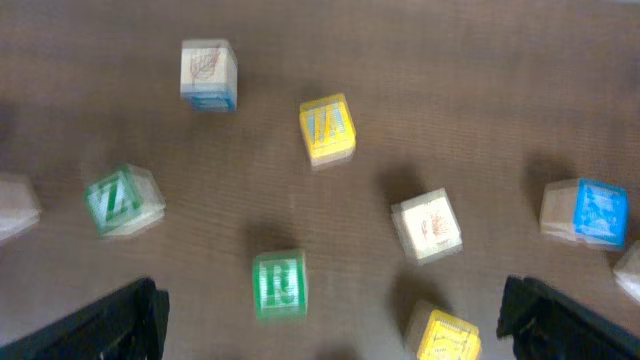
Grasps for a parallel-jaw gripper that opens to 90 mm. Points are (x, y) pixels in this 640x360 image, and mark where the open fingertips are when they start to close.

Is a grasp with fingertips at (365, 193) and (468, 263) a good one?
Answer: Yes

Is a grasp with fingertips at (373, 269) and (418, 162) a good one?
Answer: No

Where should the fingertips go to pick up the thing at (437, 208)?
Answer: [[383, 236], [453, 210]]

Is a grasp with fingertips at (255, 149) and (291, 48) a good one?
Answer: No

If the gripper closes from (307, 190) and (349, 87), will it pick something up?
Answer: Yes

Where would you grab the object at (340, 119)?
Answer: [[289, 143], [361, 125]]

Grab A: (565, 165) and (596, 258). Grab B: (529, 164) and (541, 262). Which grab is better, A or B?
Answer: A

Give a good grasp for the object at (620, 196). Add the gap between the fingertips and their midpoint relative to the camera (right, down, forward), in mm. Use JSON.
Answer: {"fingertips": [[566, 272], [577, 158]], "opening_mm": 80, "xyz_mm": [175, 24, 220]}

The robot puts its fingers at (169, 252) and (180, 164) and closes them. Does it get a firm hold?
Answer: No

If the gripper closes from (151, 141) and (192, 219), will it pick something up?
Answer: No

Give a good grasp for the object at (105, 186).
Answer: [[124, 247], [139, 160]]

